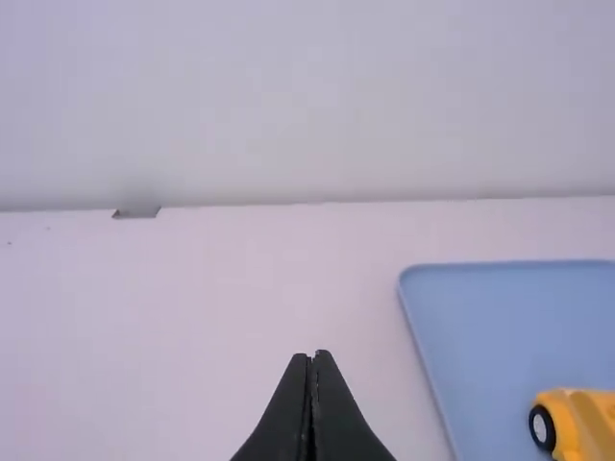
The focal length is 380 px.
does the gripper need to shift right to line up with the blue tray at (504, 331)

yep

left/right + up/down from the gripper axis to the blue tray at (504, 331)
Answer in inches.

right 7 inches, down 6 inches

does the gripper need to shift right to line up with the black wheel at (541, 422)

yep

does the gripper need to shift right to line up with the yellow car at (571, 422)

yep

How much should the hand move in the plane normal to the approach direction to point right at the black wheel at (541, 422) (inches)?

right 6 inches, down 6 inches

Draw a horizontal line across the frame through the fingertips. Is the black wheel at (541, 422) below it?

yep

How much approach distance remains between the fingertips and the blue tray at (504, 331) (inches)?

8 inches

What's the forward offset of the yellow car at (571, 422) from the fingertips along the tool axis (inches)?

4 inches

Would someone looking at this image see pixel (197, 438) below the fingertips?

yep

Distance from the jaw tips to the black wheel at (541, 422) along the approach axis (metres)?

0.11 metres

